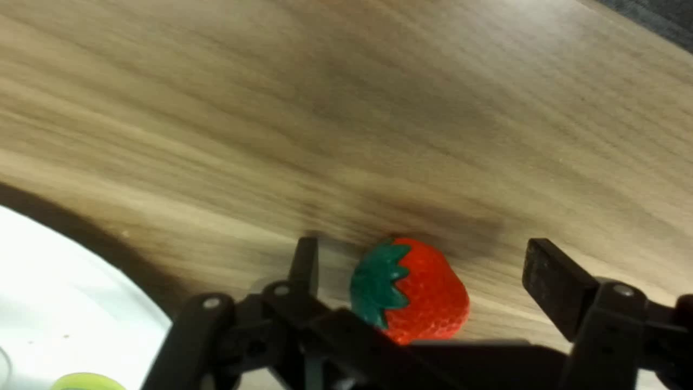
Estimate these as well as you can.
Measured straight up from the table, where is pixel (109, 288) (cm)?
1.9
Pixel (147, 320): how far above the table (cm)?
1.9
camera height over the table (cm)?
14.0
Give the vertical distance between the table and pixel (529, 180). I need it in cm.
0.0
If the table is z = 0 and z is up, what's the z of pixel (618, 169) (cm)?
0.0
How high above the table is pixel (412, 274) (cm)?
3.3
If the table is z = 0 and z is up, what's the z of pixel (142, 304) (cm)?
1.9
